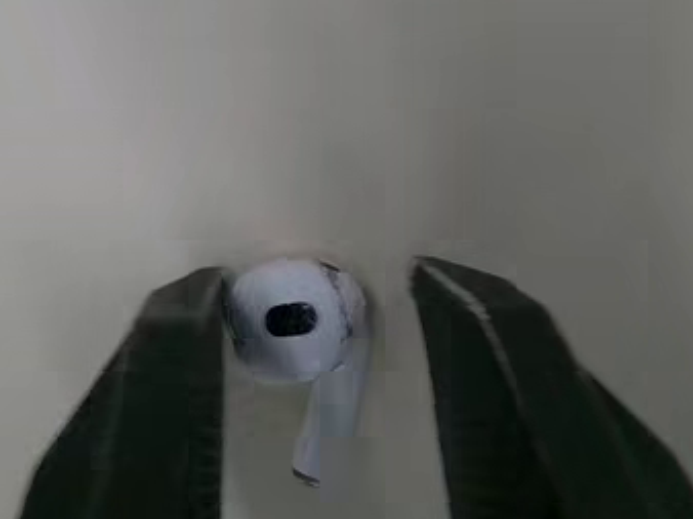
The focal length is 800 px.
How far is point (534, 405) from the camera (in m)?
0.067
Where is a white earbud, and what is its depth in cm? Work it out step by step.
Position in the image: (298, 310)
Opposite edges: (271, 264), (353, 434)
Span in the image = √((353 − 271)² + (434 − 264)²) = 189 px
True span ≈ 2.8 cm
Depth = focal length × true span ÷ span in the image = 800 × 2.8 ÷ 189 = 11.9 cm
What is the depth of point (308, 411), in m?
0.116
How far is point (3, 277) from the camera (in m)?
0.119
